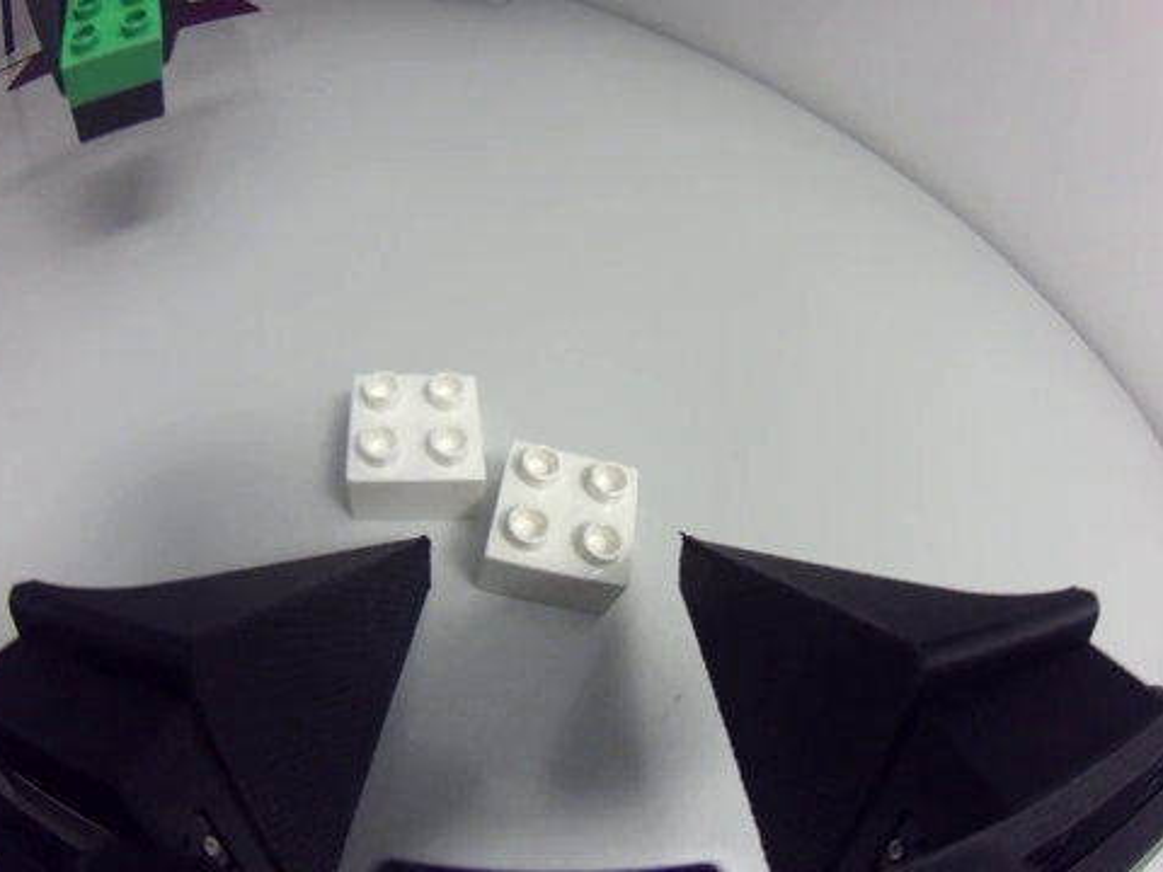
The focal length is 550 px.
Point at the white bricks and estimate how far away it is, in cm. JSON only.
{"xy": [413, 446], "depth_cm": 12.4}
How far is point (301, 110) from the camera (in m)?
0.275
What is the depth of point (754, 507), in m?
0.157
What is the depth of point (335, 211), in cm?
20.9
